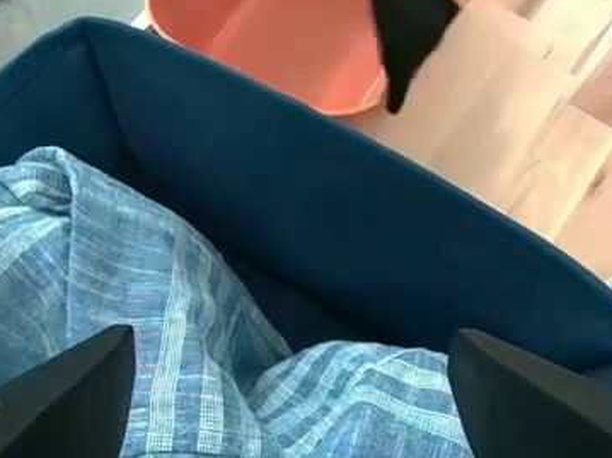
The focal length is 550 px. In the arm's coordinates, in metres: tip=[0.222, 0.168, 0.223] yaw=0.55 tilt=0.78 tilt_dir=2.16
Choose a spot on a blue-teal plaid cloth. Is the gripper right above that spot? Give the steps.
Blue-teal plaid cloth: at (164, 358)
Where the gripper would land: (285, 431)
Error right in the image ≈ -0.042 m
Error up in the image ≈ 0.023 m
Image right, in the arm's axes = (cos(yaw), sin(yaw)) = (cos(0.55), sin(0.55)) = (0.853, 0.523)
Image up, in the arm's axes = (-sin(yaw), cos(yaw)) = (-0.523, 0.853)
Move = error right × image right + error up × image up = -0.042 × (0.853, 0.523) + 0.023 × (-0.523, 0.853) = (-0.048, -0.002) m
Goal = tip + move = (0.222, 0.168) + (-0.048, -0.002) = (0.174, 0.166) m
Length of the move = √((-0.048)² + (-0.002)²) = 0.048 m
Lined up (within 0.02 m)? 0.048 ≥ 0.02, so no
